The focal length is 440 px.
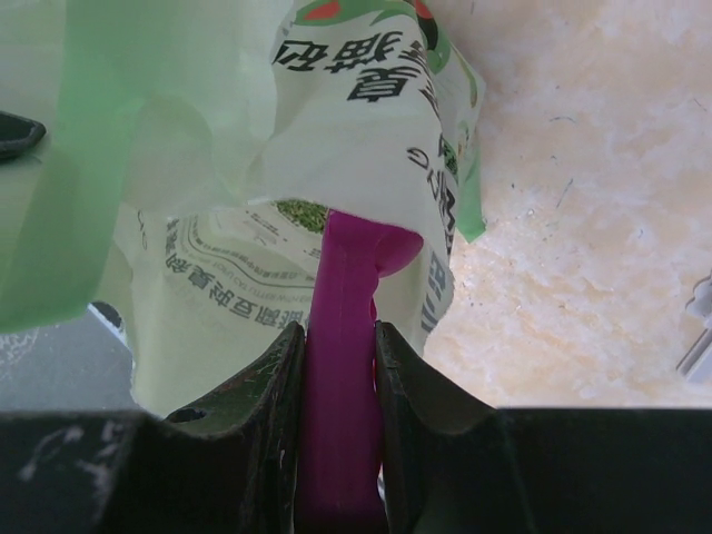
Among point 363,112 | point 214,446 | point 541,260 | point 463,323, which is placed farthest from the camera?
point 463,323

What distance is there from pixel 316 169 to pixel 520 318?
307 mm

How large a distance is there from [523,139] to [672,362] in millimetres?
227

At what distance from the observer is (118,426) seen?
0.03 m

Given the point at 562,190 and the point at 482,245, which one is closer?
the point at 562,190

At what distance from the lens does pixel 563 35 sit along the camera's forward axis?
0.986 ft

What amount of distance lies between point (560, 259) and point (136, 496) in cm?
37.4

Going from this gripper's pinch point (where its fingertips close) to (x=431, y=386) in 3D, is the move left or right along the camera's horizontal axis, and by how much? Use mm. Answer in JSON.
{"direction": "right", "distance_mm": 19}

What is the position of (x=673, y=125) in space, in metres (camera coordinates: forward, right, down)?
(0.303, 0.224, -0.102)

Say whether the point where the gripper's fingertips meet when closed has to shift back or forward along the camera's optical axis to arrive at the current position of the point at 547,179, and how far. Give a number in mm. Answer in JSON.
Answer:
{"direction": "forward", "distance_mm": 188}

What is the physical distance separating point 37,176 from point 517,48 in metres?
0.31

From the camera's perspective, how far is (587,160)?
32.5cm

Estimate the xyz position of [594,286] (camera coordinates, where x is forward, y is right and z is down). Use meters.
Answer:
(0.357, 0.197, 0.013)

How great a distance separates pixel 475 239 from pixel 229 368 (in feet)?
0.82

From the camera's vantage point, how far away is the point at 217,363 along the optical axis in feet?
0.61

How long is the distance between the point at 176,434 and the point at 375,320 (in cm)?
9.5

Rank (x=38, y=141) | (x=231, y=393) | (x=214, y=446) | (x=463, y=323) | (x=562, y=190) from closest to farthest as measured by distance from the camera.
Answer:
(x=214, y=446), (x=231, y=393), (x=38, y=141), (x=562, y=190), (x=463, y=323)

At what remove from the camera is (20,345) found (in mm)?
561

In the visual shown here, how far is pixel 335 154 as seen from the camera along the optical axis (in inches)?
5.28

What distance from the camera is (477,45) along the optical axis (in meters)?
0.32

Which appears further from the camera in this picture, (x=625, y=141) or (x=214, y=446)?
(x=625, y=141)

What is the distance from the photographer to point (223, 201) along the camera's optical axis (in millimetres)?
119

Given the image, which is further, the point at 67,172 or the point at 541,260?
the point at 541,260

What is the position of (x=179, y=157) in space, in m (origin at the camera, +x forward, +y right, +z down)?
(0.119, -0.048, -0.031)

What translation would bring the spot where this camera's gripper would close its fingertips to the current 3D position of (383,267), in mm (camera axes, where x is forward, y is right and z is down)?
(11, 14, -21)

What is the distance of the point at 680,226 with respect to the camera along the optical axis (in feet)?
1.07

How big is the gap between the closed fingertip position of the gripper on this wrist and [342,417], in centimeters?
4.9
